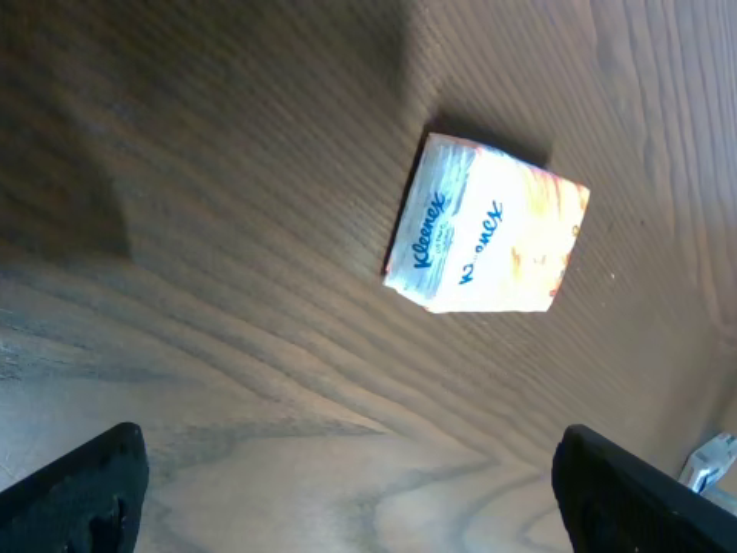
What's the approach distance from the fingertips to the small Kleenex tissue pack (m)? Answer in JSON.
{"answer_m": 0.077}
Is the gripper lined up with the small Kleenex tissue pack to within 0.02 m? Answer in JSON.
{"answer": false}
